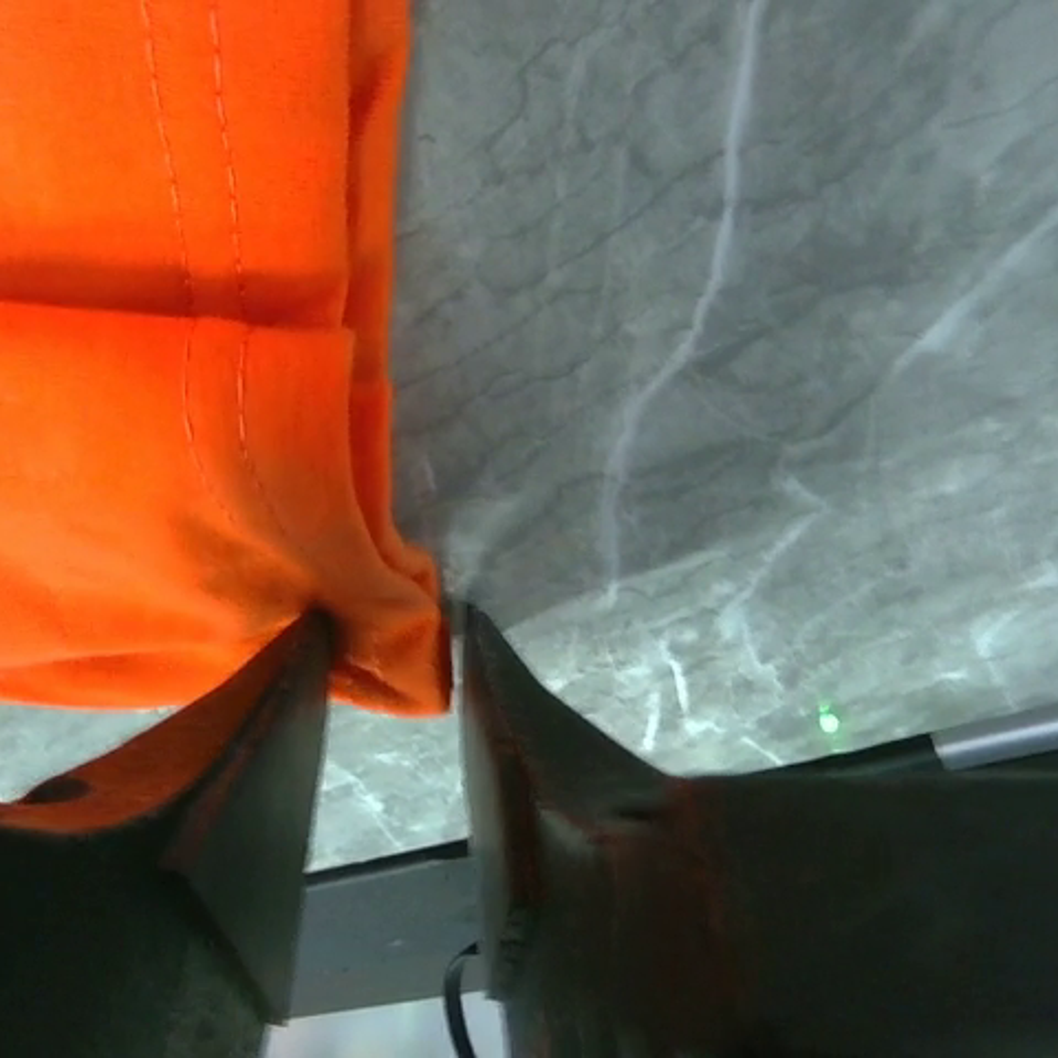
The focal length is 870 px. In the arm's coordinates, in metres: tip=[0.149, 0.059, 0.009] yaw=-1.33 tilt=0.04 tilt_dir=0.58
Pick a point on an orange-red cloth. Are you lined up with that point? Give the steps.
Orange-red cloth: at (45, 258)
Where the gripper would land: (392, 632)
Error right in the image ≈ -0.035 m
Error up in the image ≈ 0.073 m
Image right, in the arm's axes = (cos(yaw), sin(yaw)) = (cos(-1.33), sin(-1.33)) = (0.238, -0.971)
Image up, in the arm's axes = (-sin(yaw), cos(yaw)) = (0.971, 0.238)
Move = error right · image right + error up · image up = -0.035 · (0.238, -0.971) + 0.073 · (0.971, 0.238) = (0.063, 0.051) m
Target = tip + move = (0.149, 0.059) + (0.063, 0.051) = (0.212, 0.110) m
Length of the move = √(0.063² + 0.051²) = 0.081 m
Lined up (within 0.02 m)? 0.081 ≥ 0.02, so no
